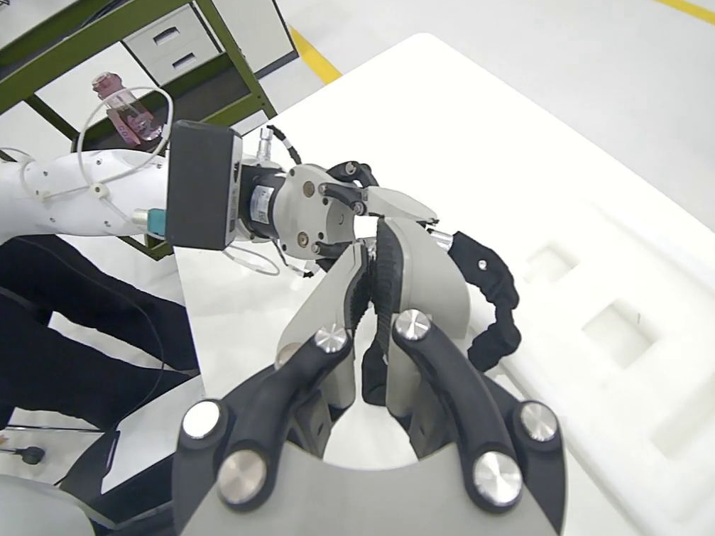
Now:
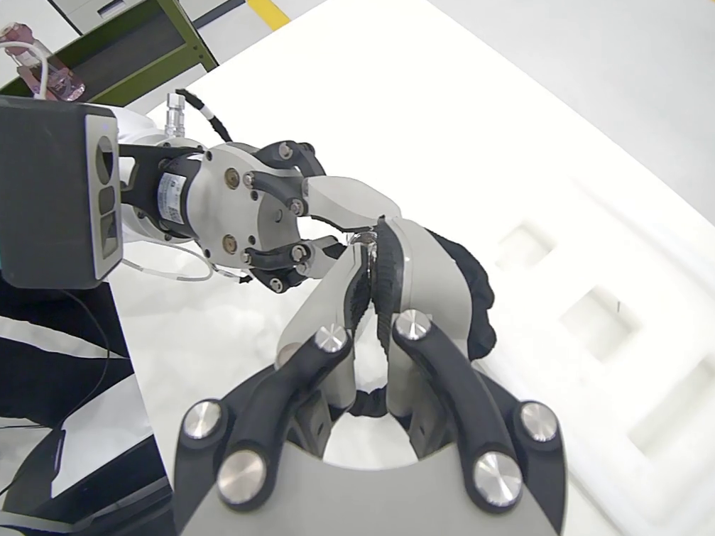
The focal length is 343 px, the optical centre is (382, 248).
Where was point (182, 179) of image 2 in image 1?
[271, 189]
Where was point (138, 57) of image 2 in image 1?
[209, 104]
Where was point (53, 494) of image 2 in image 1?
[103, 490]
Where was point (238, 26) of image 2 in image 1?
[293, 78]
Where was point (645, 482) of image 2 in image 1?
[667, 483]
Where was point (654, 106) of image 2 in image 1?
[687, 144]
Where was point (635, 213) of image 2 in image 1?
[653, 235]
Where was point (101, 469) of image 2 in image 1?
[149, 468]
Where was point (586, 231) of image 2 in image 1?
[606, 250]
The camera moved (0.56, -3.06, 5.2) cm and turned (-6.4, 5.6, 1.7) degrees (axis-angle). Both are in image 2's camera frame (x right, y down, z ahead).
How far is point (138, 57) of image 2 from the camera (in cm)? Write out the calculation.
Same point in image 1: (209, 104)
Lens distortion: too large to triangulate
Depth ~ 96.7 cm
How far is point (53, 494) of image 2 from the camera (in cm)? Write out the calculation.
Same point in image 1: (103, 490)
Lens distortion: too large to triangulate
Depth ~ 58.2 cm
